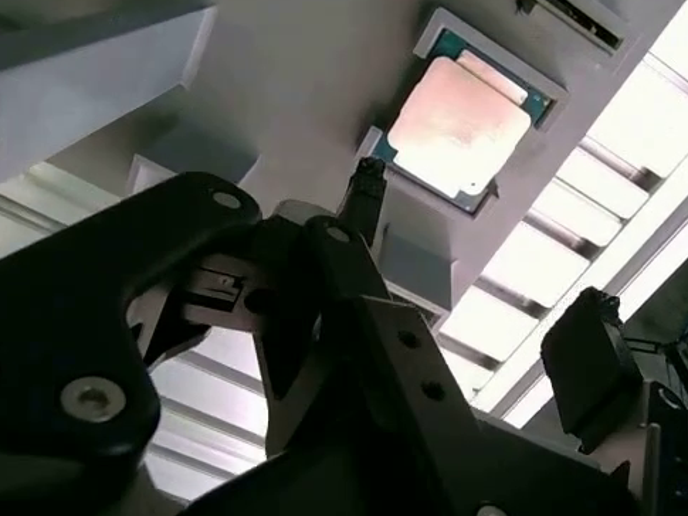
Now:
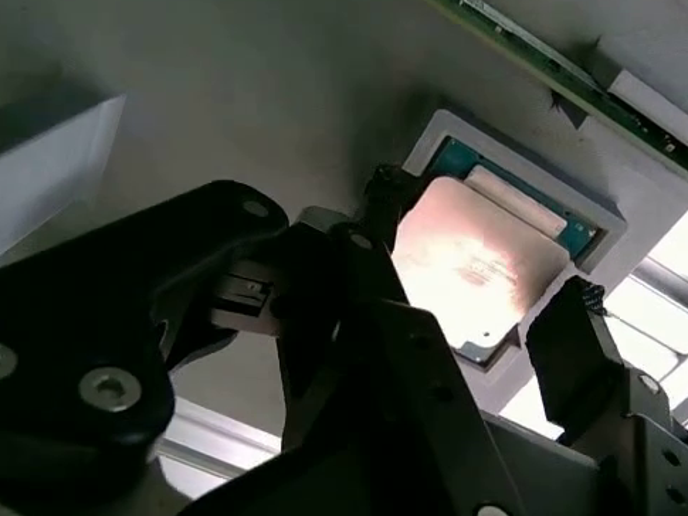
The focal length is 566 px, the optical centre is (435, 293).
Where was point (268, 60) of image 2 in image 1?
out of view
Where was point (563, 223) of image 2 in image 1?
[525, 94]
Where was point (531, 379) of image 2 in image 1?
[509, 236]
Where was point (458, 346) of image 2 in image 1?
[453, 196]
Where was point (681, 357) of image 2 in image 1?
[624, 222]
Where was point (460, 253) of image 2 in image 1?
[453, 117]
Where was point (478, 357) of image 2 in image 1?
[468, 206]
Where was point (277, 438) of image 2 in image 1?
hidden
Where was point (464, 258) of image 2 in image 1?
[456, 121]
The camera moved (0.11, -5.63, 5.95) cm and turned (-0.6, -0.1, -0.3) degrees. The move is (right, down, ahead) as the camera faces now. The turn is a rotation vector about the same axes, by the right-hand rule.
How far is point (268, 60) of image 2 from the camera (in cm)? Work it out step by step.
Match in image 1: out of view, so can't triangulate
Depth by eye ≈ 13.4 cm
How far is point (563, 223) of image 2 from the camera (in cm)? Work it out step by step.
Match in image 1: (525, 94)
Lens distortion: small
Without the rotation = (525, 94) rotated by (0.6, 0.1, 0.3) degrees = (527, 88)
Shift in y = 88 - 223 = -135 px
Pixels from centre = 88 - 293 = -205 px
Depth = (focal length · move down - pixels from centre · move ahead) / shift = (566 · (-5.63) - (-205) · 5.95) / (-135) = (-3186.58 - (-1219.75)) / (-135) = -1966.83 / (-135) = 14.6 cm
